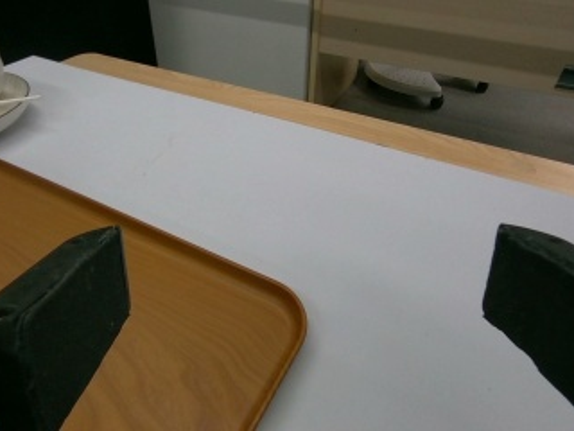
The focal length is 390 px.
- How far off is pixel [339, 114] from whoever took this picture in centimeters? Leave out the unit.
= 49.3
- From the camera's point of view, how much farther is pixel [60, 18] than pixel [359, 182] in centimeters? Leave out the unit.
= 69.2
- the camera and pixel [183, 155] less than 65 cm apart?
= Yes.
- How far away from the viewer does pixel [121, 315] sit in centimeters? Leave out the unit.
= 8.5
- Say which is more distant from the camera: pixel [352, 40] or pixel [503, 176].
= pixel [352, 40]
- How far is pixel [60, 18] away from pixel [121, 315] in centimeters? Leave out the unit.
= 127.4
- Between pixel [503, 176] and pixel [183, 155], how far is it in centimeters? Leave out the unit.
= 32.4
